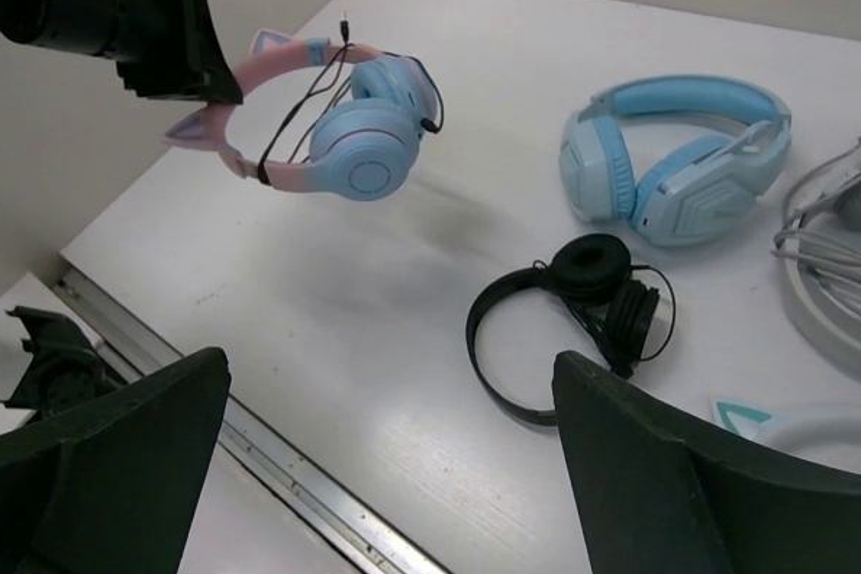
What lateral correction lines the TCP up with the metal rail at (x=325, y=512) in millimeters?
Roughly 67mm left.
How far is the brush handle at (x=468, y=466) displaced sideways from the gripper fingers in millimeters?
This photo doesn't show any brush handle.
